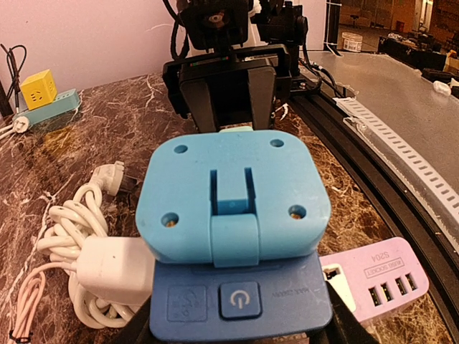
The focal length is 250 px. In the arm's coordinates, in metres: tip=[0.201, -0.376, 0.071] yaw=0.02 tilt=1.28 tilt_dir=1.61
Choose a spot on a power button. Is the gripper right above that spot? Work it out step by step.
Power button: at (239, 297)
Going straight down, the gripper lands at: (229, 303)
Gap right in the image ~ 0.004 m
Gap up in the image ~ -0.008 m, ignoring height (the point only appears above the landing spot because of the viewpoint)
Image right, in the arm's axes = (cos(yaw), sin(yaw)) = (cos(0.02), sin(0.02)) = (1.000, 0.020)
Image up, in the arm's axes = (-sin(yaw), cos(yaw)) = (-0.020, 1.000)
Move = gap right * image right + gap up * image up = 0.004 * (1.000, 0.020) + (-0.008) * (-0.020, 1.000) = (0.004, -0.008) m
New position = tip + move = (0.201, -0.376) + (0.004, -0.008) = (0.205, -0.384) m
Distance to move = sqrt(0.004**2 + (-0.008)**2) = 0.009 m
Lined up (within 0.02 m)? 0.009 < 0.02, so yes
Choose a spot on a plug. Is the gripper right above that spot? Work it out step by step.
Plug: at (115, 266)
Going straight down, the gripper lands at: (229, 303)
Gap right in the image ~ -0.049 m
Gap up in the image ~ 0.011 m
Image right, in the arm's axes = (cos(yaw), sin(yaw)) = (cos(0.02), sin(0.02)) = (1.000, 0.020)
Image up, in the arm's axes = (-sin(yaw), cos(yaw)) = (-0.020, 1.000)
Move = gap right * image right + gap up * image up = -0.049 * (1.000, 0.020) + 0.011 * (-0.020, 1.000) = (-0.049, 0.010) m
New position = tip + move = (0.201, -0.376) + (-0.049, 0.010) = (0.152, -0.366) m
Distance to move = sqrt((-0.049)**2 + 0.010**2) = 0.050 m
Lined up (within 0.02 m)? 0.050 >= 0.02, so no
